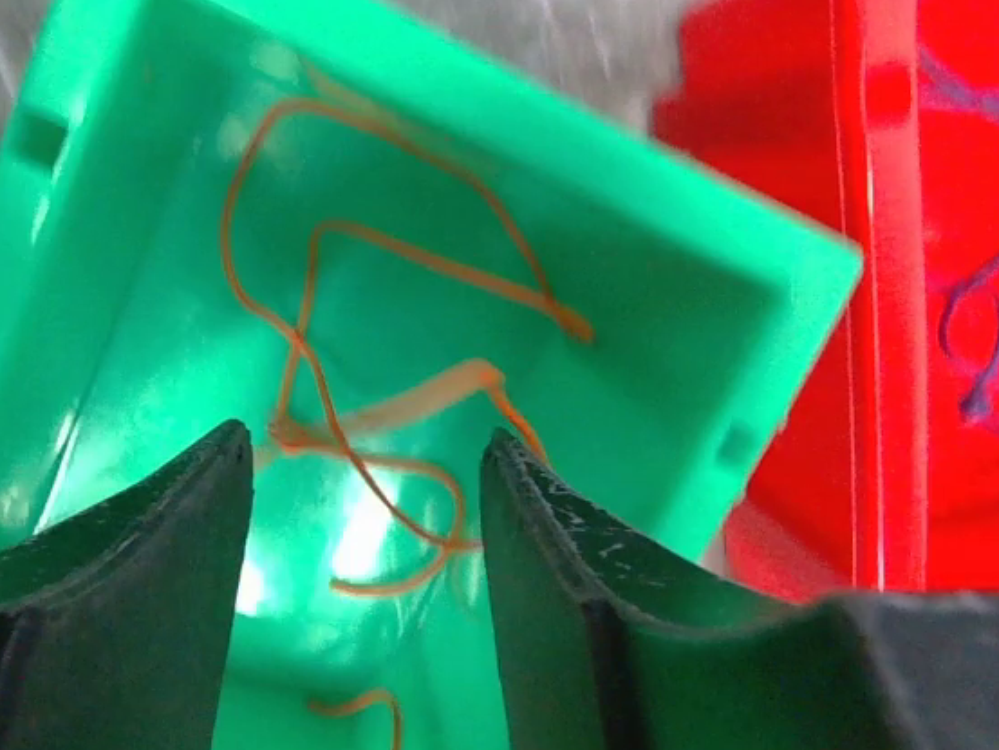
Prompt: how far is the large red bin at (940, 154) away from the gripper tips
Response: 15.8 centimeters

